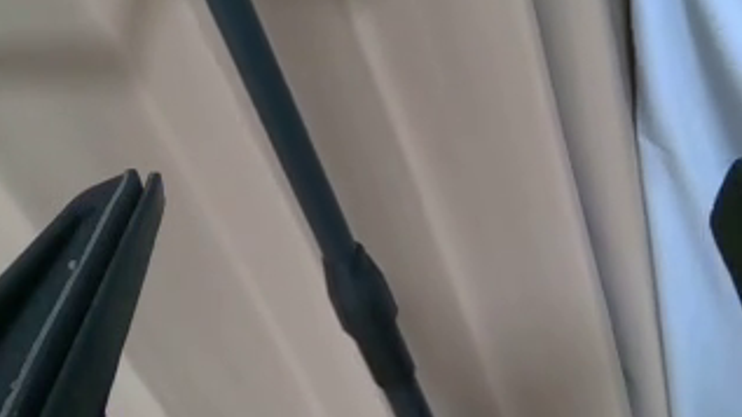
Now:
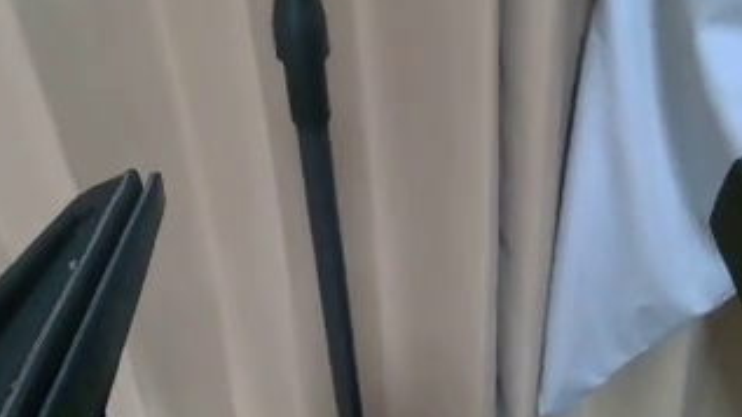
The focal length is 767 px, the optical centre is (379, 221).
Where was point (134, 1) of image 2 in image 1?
[186, 246]
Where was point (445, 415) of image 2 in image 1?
out of view
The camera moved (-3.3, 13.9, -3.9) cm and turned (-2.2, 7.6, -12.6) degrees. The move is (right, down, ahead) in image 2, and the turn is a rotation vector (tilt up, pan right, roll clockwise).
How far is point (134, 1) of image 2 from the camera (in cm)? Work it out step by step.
Same point in image 1: (186, 246)
Lens distortion: small
With the camera's turn undone = (186, 246) rotated by (2.2, -7.6, 12.6) degrees = (77, 161)
Disparity in y = 161 − 1 = 160 px
Pixels from centre = 161 − 221 = -60 px
Depth = (focal length × move down − pixels from centre × move ahead) ÷ disparity = (767 × 13.9 − (-60) × (-3.9)) ÷ 160 = (10661.3 − 234) ÷ 160 = 10427.3 ÷ 160 = 65.2 cm
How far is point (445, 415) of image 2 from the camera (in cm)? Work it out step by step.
Same point in image 1: out of view, so can't triangulate
Estimated depth ≈ 95.4 cm
